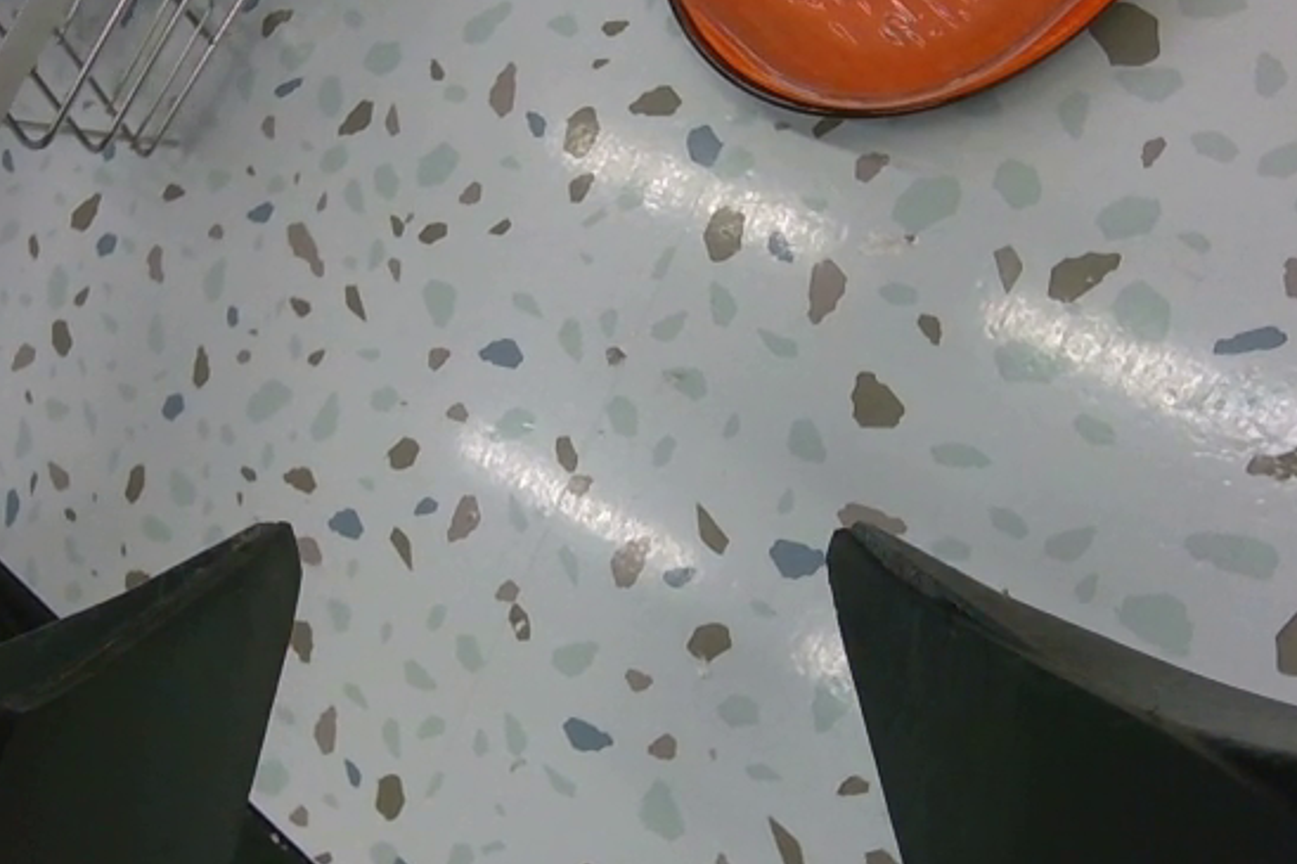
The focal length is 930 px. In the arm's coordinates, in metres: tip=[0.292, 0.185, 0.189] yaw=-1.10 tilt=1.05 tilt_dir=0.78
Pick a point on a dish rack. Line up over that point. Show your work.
Dish rack: at (31, 48)
Where the gripper would land: (817, 528)
Offset right in the image ≈ -0.248 m
Offset up in the image ≈ 0.172 m
Image right, in the arm's axes = (cos(yaw), sin(yaw)) = (cos(-1.10), sin(-1.10)) = (0.454, -0.891)
Image up, in the arm's axes = (-sin(yaw), cos(yaw)) = (0.891, 0.454)
Move = offset right × image right + offset up × image up = -0.248 × (0.454, -0.891) + 0.172 × (0.891, 0.454) = (0.041, 0.299) m
Goal = tip + move = (0.292, 0.185) + (0.041, 0.299) = (0.333, 0.484) m
Length of the move = √(0.041² + 0.299²) = 0.302 m
Already lined up (within 0.02 m)? 0.302 ≥ 0.02, so no
